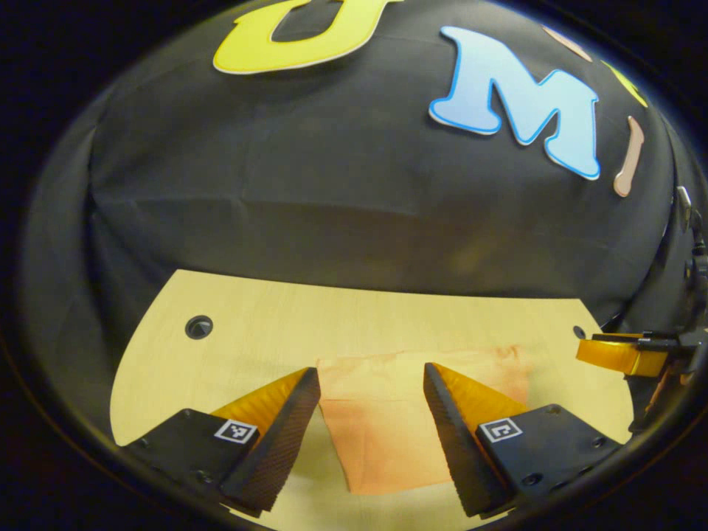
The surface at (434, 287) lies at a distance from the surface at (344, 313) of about 21cm.
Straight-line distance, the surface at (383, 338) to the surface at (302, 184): 35cm.
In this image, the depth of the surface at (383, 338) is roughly 41cm.
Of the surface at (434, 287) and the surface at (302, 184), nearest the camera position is the surface at (302, 184).
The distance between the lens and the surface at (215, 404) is 25cm.
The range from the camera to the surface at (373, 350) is 39cm.
